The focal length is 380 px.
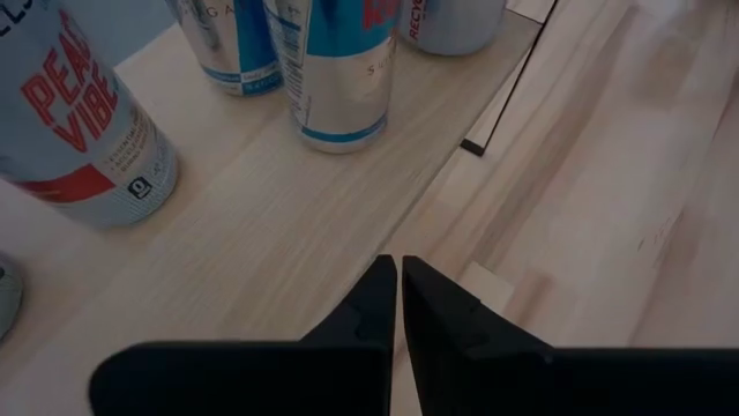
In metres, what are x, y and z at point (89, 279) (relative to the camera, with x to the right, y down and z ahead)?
(-0.129, 0.031, 0.169)

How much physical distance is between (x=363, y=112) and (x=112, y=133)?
0.099 m

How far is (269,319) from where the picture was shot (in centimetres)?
16.3

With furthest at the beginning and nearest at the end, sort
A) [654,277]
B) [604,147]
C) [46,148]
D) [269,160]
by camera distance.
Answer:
[604,147] > [654,277] > [269,160] > [46,148]

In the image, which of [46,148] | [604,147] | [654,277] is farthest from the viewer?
[604,147]

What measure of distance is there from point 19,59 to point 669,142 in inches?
19.32

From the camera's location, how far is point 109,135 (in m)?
0.135

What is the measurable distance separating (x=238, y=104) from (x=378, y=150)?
0.086 meters

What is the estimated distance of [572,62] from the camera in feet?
1.412

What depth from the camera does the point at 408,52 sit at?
232 mm

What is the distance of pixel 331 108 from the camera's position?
164 mm

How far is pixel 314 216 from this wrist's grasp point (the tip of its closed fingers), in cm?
8.6

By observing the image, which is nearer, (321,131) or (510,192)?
(321,131)

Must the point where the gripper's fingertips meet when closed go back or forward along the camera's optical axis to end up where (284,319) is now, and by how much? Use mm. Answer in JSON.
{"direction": "forward", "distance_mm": 53}

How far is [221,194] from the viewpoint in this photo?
0.619ft

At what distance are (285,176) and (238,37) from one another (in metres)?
0.071

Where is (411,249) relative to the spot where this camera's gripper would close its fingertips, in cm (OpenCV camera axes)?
(2.5, 1.4, 22.3)

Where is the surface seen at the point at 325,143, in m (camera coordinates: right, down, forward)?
(-0.024, -0.034, 0.190)

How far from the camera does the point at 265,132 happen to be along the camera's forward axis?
0.676 ft

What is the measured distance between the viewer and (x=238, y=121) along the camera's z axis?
0.209 m

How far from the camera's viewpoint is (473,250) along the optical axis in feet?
1.089

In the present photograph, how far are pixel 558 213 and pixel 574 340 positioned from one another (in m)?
0.114

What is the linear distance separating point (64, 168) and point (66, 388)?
9.1cm

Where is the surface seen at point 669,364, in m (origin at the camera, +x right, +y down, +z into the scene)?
(0.029, 0.015, 0.036)

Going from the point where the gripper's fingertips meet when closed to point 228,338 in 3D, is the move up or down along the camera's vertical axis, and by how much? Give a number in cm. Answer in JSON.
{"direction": "down", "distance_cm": 3.5}

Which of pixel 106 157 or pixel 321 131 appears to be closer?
pixel 106 157

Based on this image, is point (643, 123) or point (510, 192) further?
point (643, 123)
